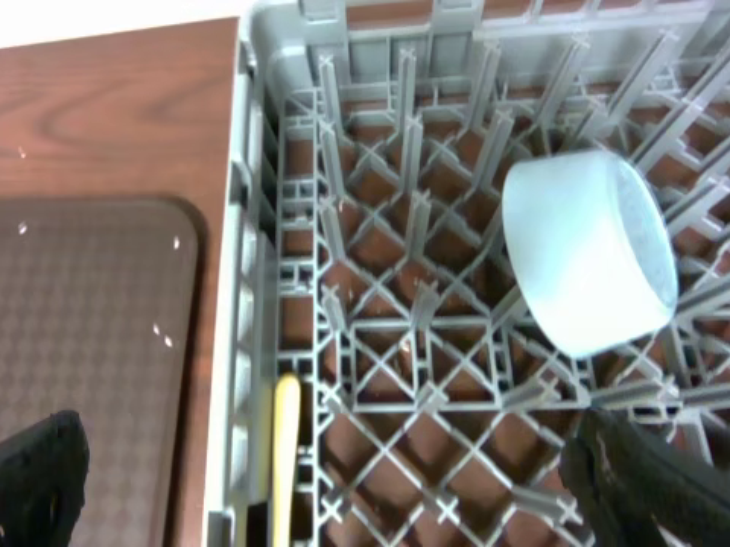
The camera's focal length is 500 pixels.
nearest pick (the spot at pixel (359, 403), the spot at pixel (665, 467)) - the spot at pixel (665, 467)
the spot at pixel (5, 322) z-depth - 35.7 cm
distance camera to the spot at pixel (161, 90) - 43.2 cm
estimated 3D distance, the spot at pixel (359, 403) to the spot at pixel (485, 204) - 17.0 cm
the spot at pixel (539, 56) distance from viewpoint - 38.1 cm
